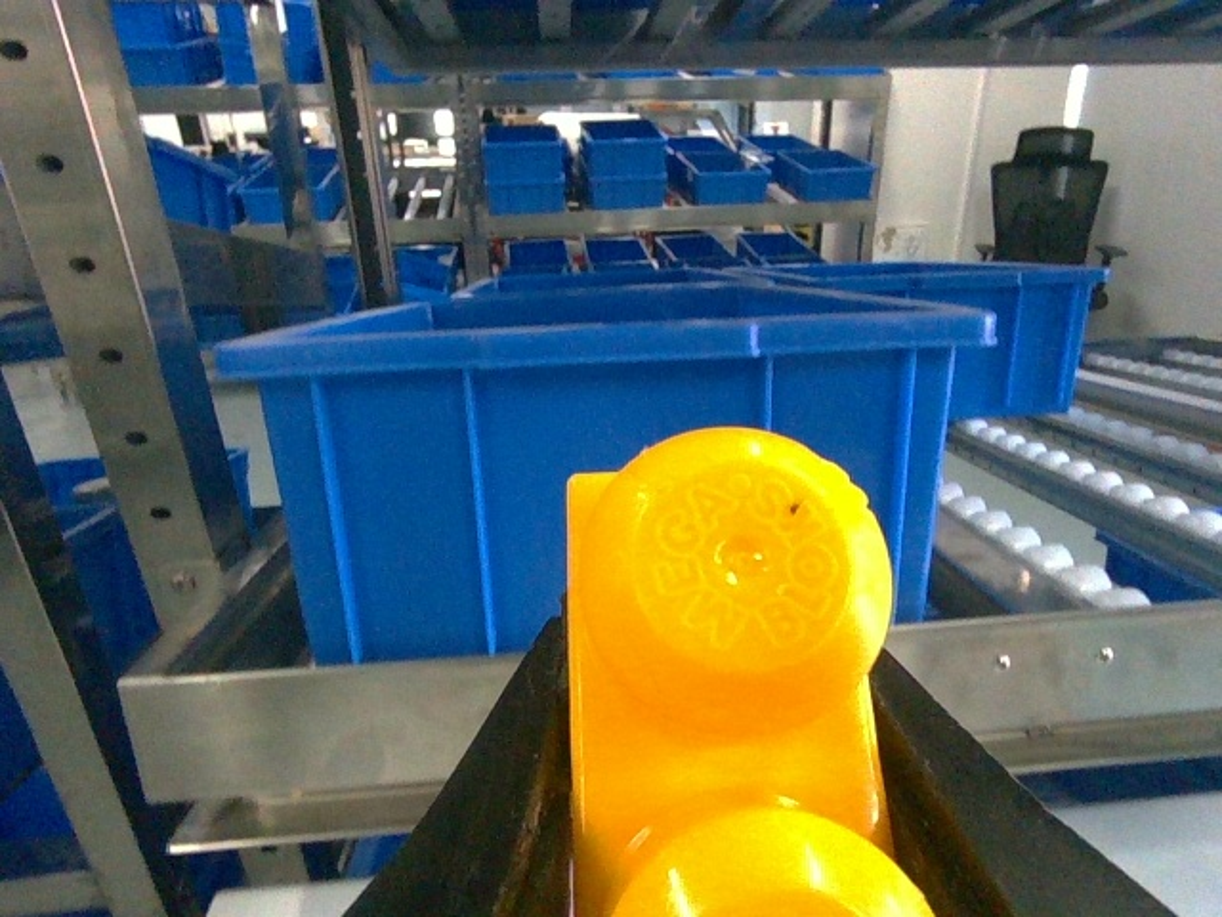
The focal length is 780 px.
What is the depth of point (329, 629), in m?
0.37
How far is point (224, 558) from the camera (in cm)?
48.4
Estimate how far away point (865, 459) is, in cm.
37.7
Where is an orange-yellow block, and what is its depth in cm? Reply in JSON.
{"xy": [736, 574], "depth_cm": 6.7}
